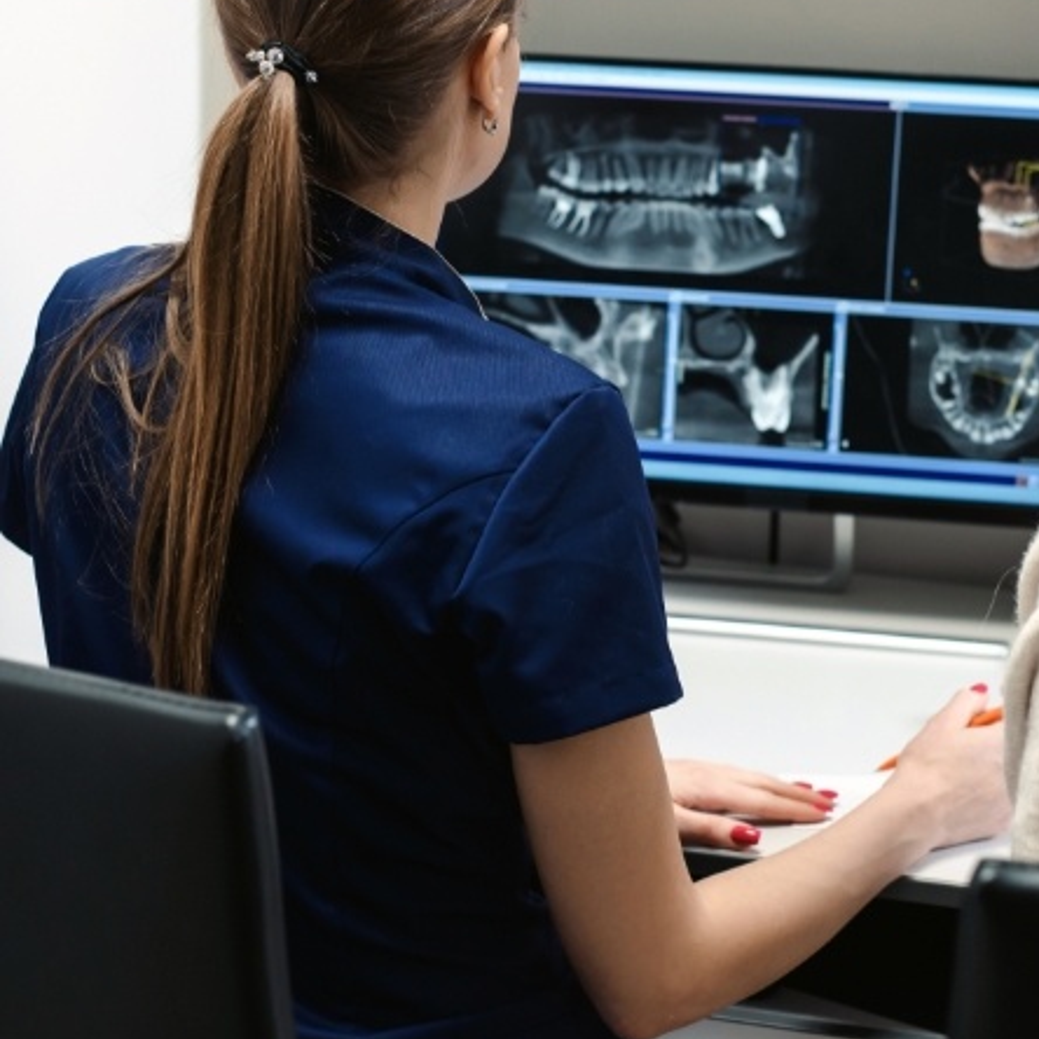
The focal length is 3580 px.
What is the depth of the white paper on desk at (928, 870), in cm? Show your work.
Opposite edges: (753, 854), (1008, 843)
Physical size ≈ 14.0 cm
Size in pixels = √((1008 - 753)² + (854 - 843)²) = 255 px
Depth = focal length · physical size / size in pixels = 3580 · 14.0 / 255 = 196.5 cm
